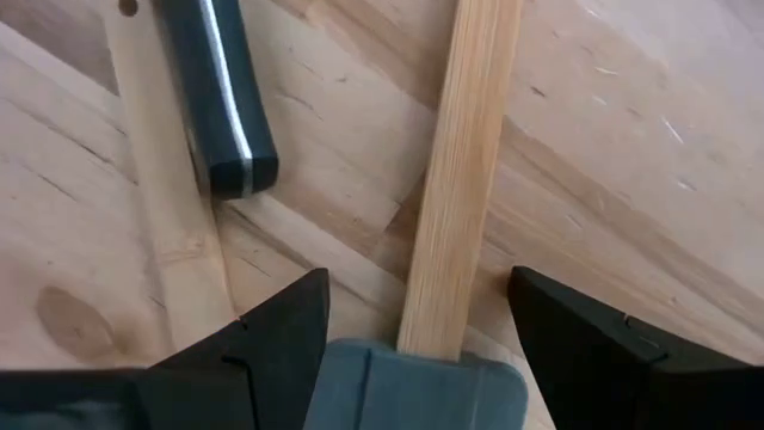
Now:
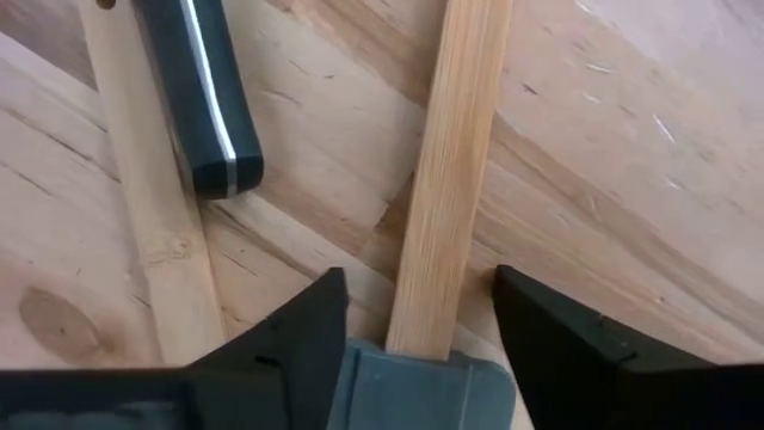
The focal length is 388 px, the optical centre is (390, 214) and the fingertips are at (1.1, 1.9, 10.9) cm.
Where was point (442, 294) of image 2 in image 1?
[453, 295]
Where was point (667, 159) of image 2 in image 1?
[676, 160]
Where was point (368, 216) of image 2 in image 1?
[379, 217]
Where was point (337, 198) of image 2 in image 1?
[348, 199]
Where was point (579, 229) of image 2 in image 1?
[588, 230]
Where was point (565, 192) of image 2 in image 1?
[574, 193]
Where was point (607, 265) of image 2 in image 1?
[616, 265]
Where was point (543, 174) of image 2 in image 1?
[552, 176]
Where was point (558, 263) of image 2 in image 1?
[568, 264]
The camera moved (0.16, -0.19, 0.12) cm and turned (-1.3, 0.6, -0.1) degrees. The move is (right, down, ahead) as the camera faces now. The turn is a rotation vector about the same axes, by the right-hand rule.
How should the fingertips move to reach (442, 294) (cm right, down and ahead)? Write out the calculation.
In image 1: (453, 295)
Lens distortion: small
Corrected for the turn = (453, 295) rotated by (1.3, -0.6, 0.1) degrees = (448, 286)
Disparity in y = 286 − 294 = -8 px, too small to triangulate
Depth ≈ 8.8 cm
Right of the camera = (x − centre x) × depth / focal length = (442 − 390) × 8.8 / 388 = 1.2 cm
Down from the camera = (y − centre y) × depth / focal length = (294 − 214) × 8.8 / 388 = 1.8 cm
Offset = (right, down, depth) − fingertips = (1.2, 1.8, 8.8) − (1.1, 1.9, 10.9) = (0.1, -0.1, -2.1) cm
Would the fingertips close on that exact spot? yes
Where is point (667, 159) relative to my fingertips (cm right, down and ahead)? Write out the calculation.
In image 1: (676, 160)
Lens distortion: small
Corrected for the turn = (676, 160) rotated by (1.3, -0.6, 0.1) degrees = (671, 152)
Disparity in y = 152 − 159 = -7 px, too small to triangulate
Depth ≈ 9.1 cm
Right of the camera = (x − centre x) × depth / focal length = (667 − 390) × 9.1 / 388 = 6.5 cm
Down from the camera = (y − centre y) × depth / focal length = (159 − 214) × 9.1 / 388 = -1.3 cm
Offset = (right, down, depth) − fingertips = (6.5, -1.3, 9.1) − (1.1, 1.9, 10.9) = (5.4, -3.2, -1.8) cm
Would the fingertips close on that exact spot? no
